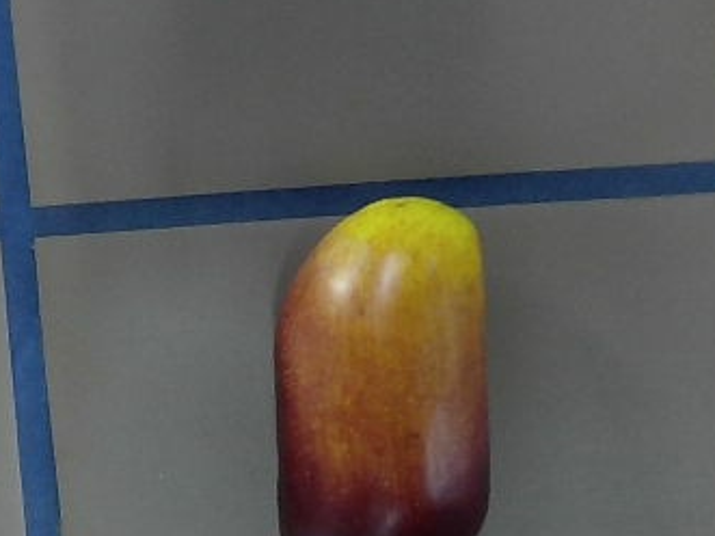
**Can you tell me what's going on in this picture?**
A shiny, mango-like object that fades from yellow at the top to dark purplish red lies on a gray surface marked with strips of blue tape.

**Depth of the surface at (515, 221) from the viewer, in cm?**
31.7 centimeters.

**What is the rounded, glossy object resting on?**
A gray surface with blue tape

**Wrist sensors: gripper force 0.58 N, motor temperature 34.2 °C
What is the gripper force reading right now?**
The gripper force reads 0.58 N.

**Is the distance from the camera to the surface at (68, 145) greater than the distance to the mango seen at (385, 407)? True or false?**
True.

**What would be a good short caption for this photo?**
Yellow-and-red fruit-like object on gray surface

